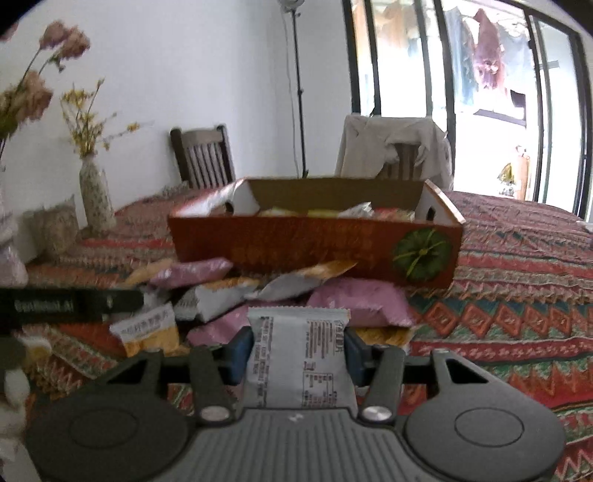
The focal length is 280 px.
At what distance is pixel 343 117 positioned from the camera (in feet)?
5.810

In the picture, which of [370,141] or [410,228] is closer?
[410,228]

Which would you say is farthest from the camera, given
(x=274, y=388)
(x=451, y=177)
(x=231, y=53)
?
(x=231, y=53)

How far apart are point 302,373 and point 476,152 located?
3838mm

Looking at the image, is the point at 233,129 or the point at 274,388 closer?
the point at 274,388

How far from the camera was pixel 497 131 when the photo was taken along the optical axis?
2.579 m

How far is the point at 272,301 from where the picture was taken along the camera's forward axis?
0.221m

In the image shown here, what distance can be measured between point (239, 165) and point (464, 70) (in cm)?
220.2

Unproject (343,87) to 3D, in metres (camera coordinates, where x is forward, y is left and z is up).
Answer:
(1.670, -0.333, 1.306)

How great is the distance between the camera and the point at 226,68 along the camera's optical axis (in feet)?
3.771

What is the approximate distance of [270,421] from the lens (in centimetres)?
5.4

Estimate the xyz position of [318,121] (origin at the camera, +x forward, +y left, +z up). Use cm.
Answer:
(179.2, -14.7, 105.5)

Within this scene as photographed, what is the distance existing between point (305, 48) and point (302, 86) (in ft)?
1.054

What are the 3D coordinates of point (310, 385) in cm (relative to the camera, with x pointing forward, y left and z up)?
(10.3, -0.5, -4.7)

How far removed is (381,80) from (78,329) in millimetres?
2172

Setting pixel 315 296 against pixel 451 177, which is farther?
pixel 451 177

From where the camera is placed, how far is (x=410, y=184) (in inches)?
16.35

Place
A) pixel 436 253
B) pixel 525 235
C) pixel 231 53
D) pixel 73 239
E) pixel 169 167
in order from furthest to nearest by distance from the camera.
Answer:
pixel 231 53, pixel 169 167, pixel 73 239, pixel 525 235, pixel 436 253

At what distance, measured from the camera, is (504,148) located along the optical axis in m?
2.662

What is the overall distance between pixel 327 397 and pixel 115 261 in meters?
0.411

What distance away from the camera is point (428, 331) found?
205 mm

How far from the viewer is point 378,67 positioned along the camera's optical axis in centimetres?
155.0

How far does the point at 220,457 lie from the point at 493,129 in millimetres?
4057
